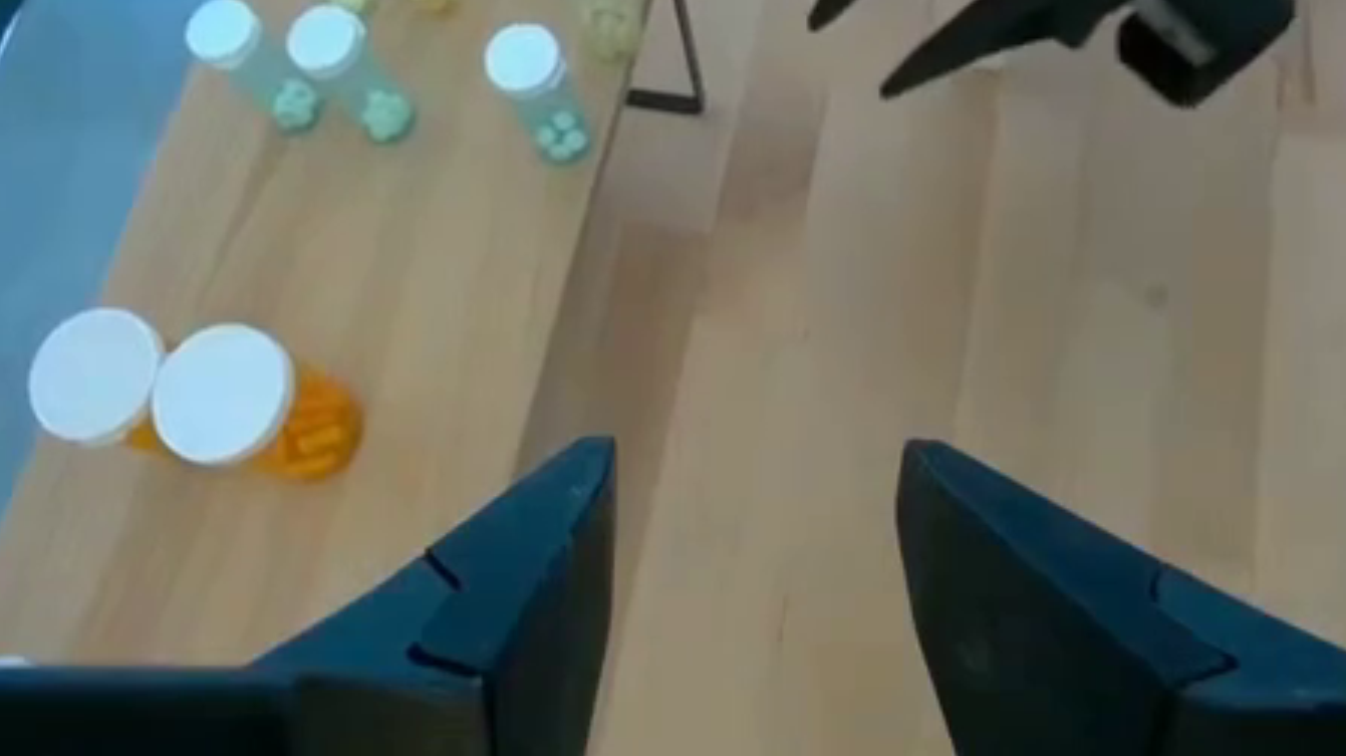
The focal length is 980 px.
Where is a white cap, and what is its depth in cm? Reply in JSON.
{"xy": [97, 359], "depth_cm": 32.2}
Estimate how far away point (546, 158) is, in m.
0.393
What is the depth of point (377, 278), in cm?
38.8
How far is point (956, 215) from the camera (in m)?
0.521
